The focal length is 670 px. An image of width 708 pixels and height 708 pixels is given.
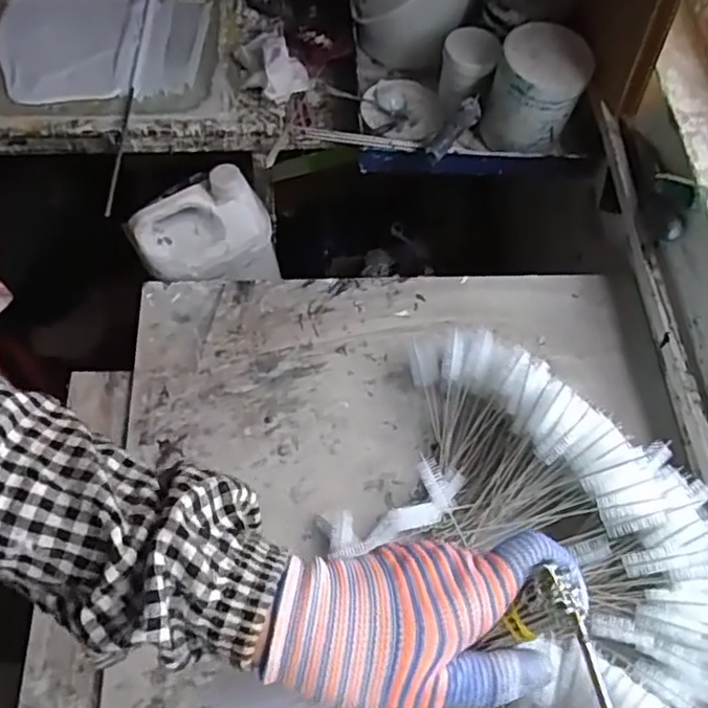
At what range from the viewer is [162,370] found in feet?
2.398

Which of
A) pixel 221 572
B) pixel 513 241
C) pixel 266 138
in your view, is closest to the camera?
pixel 221 572

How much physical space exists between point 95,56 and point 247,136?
263mm

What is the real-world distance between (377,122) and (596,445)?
1.744 feet

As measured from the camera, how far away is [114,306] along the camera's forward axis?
1165mm

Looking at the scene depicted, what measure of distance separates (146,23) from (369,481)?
730 millimetres

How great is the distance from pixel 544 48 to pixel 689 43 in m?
0.155

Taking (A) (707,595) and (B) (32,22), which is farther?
(B) (32,22)

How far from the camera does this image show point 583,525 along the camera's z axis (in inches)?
24.38

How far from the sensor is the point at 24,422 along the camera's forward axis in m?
0.304

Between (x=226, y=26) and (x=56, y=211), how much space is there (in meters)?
0.381

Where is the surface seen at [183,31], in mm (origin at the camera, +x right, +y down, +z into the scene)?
(-244, -461, 965)

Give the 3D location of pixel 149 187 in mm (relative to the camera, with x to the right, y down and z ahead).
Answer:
(-310, -251, 1019)

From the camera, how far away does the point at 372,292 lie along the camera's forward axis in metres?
0.783

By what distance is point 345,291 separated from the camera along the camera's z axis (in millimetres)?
782

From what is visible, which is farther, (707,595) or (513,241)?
(513,241)

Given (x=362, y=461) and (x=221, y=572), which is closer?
(x=221, y=572)

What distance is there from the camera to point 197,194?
917 millimetres

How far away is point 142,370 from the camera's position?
728 mm

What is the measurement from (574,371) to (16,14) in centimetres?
88.0

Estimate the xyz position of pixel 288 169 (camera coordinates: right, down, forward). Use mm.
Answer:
(-104, -293, 1068)

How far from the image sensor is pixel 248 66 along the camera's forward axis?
89.0 cm

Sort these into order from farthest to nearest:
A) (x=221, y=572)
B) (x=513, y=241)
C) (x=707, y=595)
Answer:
(x=513, y=241)
(x=707, y=595)
(x=221, y=572)
